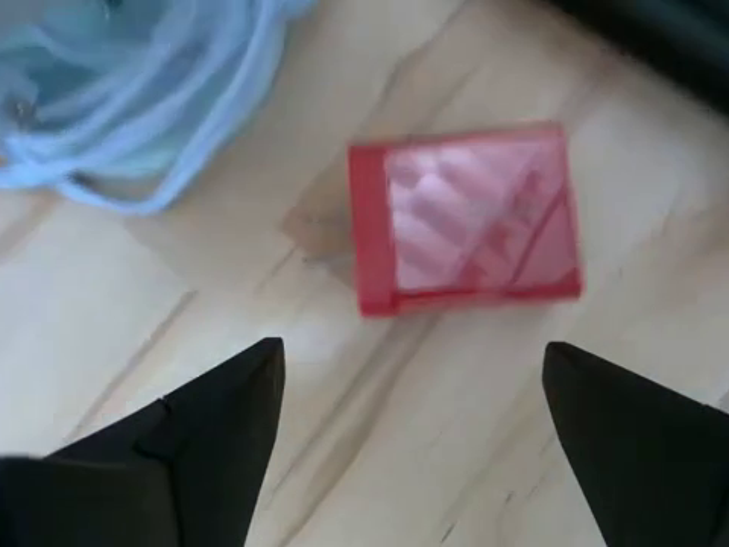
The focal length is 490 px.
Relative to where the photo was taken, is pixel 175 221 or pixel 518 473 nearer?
pixel 518 473

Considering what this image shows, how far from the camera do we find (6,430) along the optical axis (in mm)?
158

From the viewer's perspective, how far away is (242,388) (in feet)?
0.263

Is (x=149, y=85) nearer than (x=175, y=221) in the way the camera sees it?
Yes

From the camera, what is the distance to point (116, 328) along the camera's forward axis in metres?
0.159

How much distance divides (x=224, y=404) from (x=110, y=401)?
4.11 inches

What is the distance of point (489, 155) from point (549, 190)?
0.017 metres

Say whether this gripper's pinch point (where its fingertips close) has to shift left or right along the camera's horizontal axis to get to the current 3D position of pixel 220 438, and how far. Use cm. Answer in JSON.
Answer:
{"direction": "left", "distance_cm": 3.3}

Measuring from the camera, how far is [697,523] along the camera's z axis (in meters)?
0.063

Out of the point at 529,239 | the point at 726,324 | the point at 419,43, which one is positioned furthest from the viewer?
the point at 419,43

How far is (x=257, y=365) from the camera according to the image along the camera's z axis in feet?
0.292

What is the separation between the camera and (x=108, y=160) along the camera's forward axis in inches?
5.92

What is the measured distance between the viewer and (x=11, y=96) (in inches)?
5.55

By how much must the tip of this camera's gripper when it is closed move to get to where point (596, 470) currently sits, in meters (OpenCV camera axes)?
(0.029, 0.016, -0.024)

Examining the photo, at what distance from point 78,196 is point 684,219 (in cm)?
19.1

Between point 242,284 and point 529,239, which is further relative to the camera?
point 242,284

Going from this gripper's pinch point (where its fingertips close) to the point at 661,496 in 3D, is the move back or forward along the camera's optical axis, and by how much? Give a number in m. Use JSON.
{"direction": "back", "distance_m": 0.040}

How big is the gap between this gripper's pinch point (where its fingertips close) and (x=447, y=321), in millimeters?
43

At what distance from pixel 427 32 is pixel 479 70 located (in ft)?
0.072

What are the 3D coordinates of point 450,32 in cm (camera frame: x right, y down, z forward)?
(2.8, -8.0, 16.2)

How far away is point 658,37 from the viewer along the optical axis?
14.2cm

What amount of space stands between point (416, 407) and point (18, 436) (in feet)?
0.420

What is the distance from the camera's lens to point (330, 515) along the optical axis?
14.5 cm

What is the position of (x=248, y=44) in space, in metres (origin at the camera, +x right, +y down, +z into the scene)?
(-0.031, -0.062, 0.132)

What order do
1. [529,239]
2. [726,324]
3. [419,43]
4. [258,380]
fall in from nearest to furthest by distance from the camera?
[258,380]
[529,239]
[726,324]
[419,43]

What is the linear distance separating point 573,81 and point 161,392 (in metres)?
0.164

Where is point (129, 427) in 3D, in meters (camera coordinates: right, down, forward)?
(-0.031, 0.021, 0.065)
